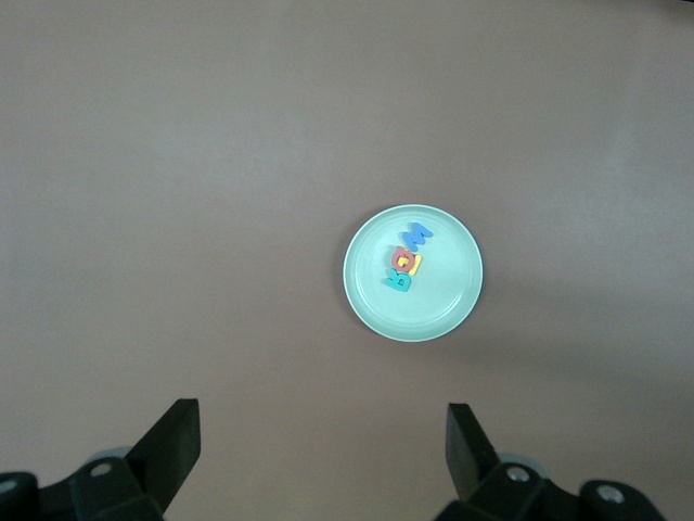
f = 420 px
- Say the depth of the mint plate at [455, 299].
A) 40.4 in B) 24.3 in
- B
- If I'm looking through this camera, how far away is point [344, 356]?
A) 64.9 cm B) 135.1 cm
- A
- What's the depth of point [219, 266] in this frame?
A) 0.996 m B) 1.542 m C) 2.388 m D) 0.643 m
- D
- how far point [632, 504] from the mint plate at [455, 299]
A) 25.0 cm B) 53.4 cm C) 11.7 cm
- B
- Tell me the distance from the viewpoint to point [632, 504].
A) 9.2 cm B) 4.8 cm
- A
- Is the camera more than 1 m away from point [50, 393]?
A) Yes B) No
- B
